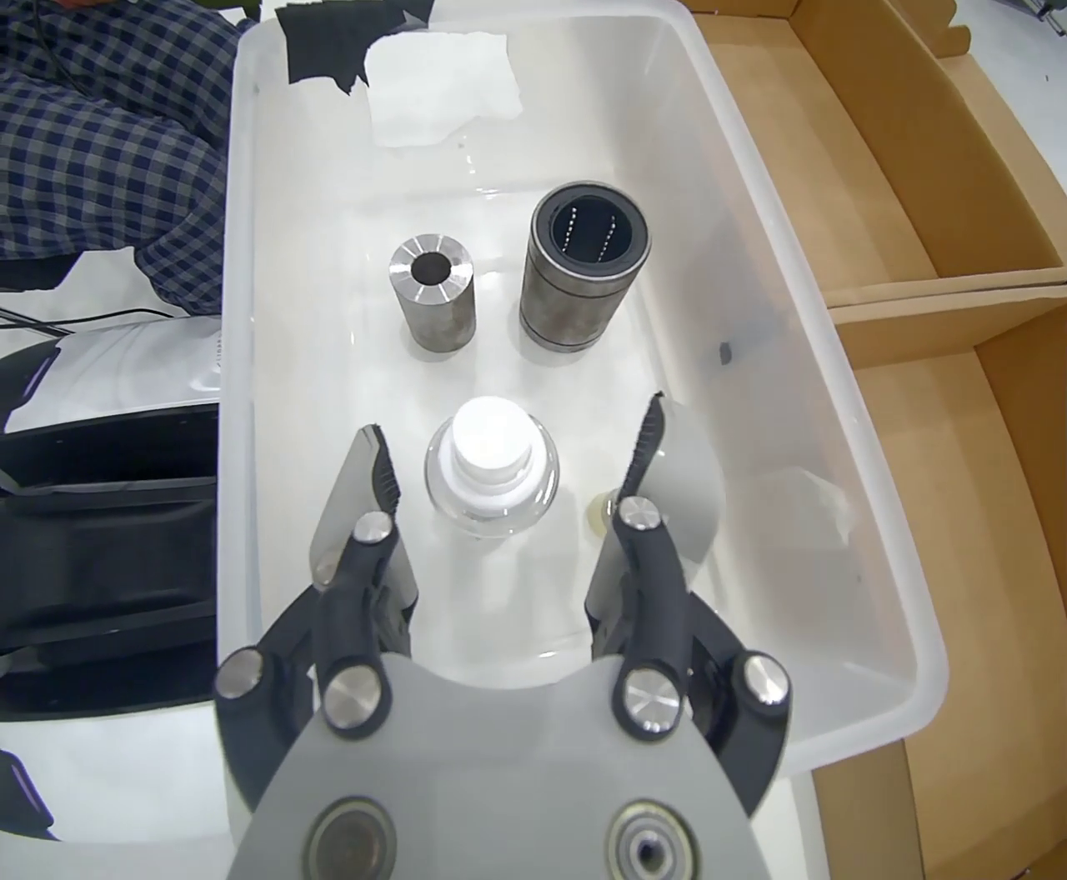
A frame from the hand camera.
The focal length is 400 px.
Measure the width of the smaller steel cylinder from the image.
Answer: 3 cm
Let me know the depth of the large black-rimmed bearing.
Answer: 16 cm from the camera.
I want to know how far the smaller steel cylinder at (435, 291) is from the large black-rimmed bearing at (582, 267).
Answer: Best guess: 6 cm.
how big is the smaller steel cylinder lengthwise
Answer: Around 6 cm long.
